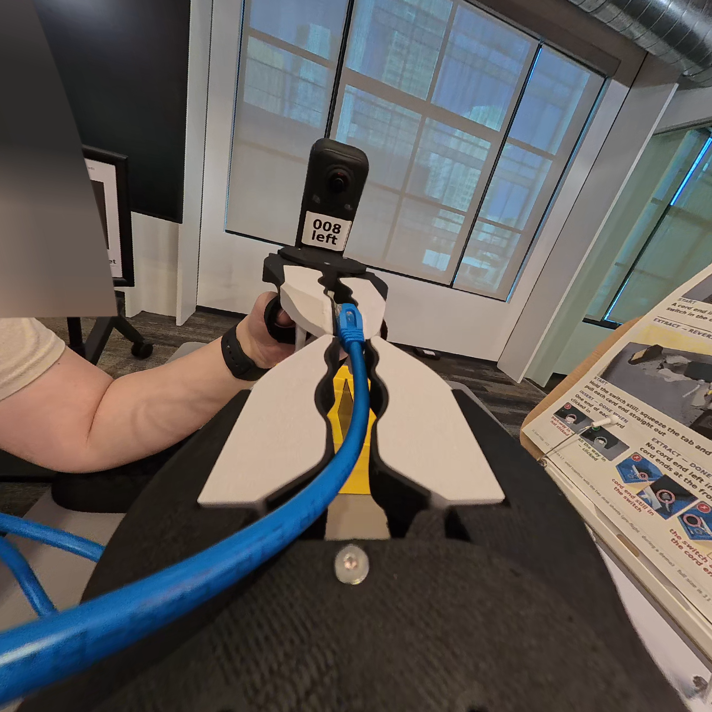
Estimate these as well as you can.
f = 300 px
the depth at point <598, 48>?
[1] 2.4m
[2] 4.5m
[3] 8.5m
[1] 2.4m
the depth at point <516, 195>?
[1] 1.4m
[2] 2.9m
[2] 2.9m
the depth at point <422, 387>?
[1] 0.2m
[2] 0.1m
[2] 0.1m
the depth at point <624, 241>?
[1] 2.7m
[2] 1.9m
[1] 2.7m
the depth at point <297, 204>?
[1] 2.6m
[2] 4.1m
[1] 2.6m
Calculate the distance from point <297, 204> to point <349, 445>.
[1] 2.9m
[2] 2.0m
[1] 2.9m
How far from point <624, 241> is point <229, 480>?
[1] 2.6m
[2] 3.8m
[2] 3.8m
